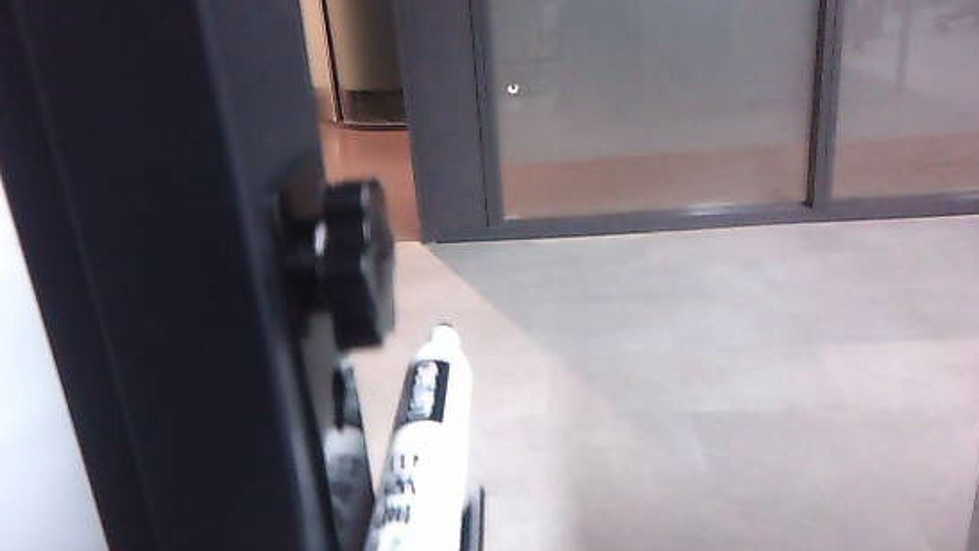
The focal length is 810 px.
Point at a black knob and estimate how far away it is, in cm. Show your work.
Pixel: (357, 245)
Edge pixels: (355, 183), (355, 346)
Apparent span = 346 - 183 = 163 px
Real span ≈ 2.1 cm
Distance from the camera = focal length · real span / apparent span = 810 · 2.1 / 163 = 10.4 cm
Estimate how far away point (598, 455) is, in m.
1.719
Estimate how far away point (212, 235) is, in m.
0.092
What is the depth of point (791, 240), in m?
2.725
